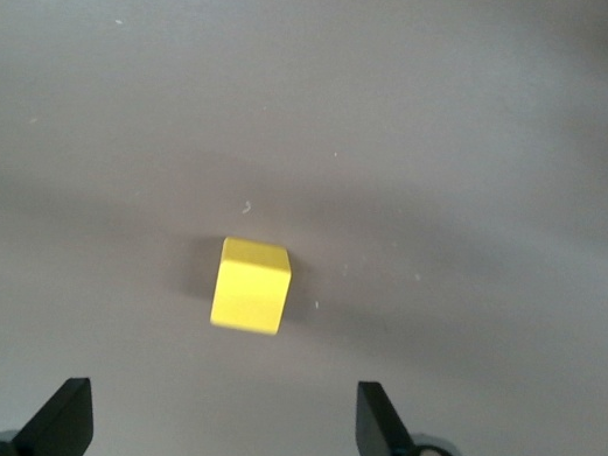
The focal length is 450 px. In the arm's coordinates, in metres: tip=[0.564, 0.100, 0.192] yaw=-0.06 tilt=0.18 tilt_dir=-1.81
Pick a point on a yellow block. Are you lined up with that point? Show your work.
Yellow block: at (253, 278)
Spot straight below the gripper: (249, 231)
Error right in the image ~ 0.004 m
Error up in the image ~ -0.018 m
Image right, in the arm's axes = (cos(yaw), sin(yaw)) = (cos(-0.06), sin(-0.06)) = (0.998, -0.060)
Image up, in the arm's axes = (-sin(yaw), cos(yaw)) = (0.060, 0.998)
Move = error right * image right + error up * image up = 0.004 * (0.998, -0.060) + (-0.018) * (0.060, 0.998) = (0.003, -0.018) m
Goal = tip + move = (0.564, 0.100) + (0.003, -0.018) = (0.567, 0.082) m
Distance to move = sqrt(0.003**2 + (-0.018)**2) = 0.018 m
Lined up (within 0.02 m)? 0.018 < 0.02, so yes
